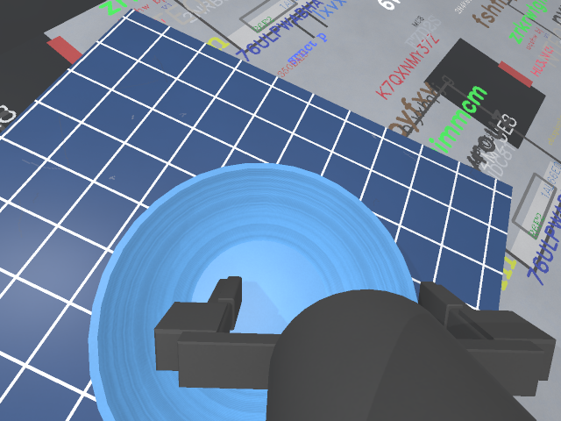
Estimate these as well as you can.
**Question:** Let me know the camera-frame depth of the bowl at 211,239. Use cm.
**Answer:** That's 14.7 centimetres.

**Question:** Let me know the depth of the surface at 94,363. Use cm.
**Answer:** That's 9.9 centimetres.

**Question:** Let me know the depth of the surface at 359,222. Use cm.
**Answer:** That's 14.0 centimetres.

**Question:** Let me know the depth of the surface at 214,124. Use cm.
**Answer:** That's 18.1 centimetres.

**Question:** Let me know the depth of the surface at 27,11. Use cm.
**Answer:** That's 40.4 centimetres.

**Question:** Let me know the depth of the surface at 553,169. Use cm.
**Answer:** That's 21.5 centimetres.

